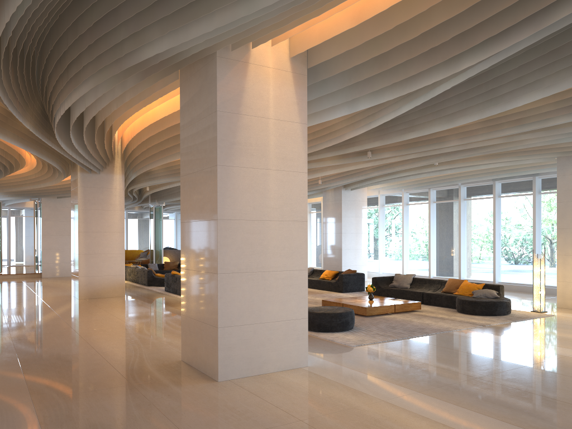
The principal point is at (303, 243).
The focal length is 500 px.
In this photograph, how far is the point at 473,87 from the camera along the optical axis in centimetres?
731

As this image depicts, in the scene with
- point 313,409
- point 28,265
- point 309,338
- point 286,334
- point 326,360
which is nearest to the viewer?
point 313,409

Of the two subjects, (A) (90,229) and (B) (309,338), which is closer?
(B) (309,338)

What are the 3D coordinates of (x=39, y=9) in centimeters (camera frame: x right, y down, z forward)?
(-246, -218, 462)

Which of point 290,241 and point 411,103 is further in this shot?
point 411,103

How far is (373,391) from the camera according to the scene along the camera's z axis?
5.35m

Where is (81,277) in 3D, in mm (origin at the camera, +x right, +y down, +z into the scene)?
(-6171, 952, 13776)

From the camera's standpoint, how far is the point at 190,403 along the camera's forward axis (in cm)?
497

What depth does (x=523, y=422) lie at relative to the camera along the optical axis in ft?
14.5

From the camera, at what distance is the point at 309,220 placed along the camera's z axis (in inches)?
995

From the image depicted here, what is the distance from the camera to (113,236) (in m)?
14.2

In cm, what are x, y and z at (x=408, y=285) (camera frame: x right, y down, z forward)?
(283, 114, 1338)

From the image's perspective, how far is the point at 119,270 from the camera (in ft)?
47.0

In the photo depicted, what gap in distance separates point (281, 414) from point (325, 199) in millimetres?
15391

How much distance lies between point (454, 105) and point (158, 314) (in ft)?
24.2

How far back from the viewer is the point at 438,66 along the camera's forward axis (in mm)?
5801

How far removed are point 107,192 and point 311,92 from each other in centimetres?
904

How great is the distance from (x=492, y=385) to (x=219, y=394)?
9.94 ft

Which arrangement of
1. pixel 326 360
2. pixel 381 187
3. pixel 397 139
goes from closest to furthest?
pixel 326 360 → pixel 397 139 → pixel 381 187

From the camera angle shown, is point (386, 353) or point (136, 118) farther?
point (136, 118)

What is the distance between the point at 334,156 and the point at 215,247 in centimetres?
693

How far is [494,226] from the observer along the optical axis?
16009 millimetres

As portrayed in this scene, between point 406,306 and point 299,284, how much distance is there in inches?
205
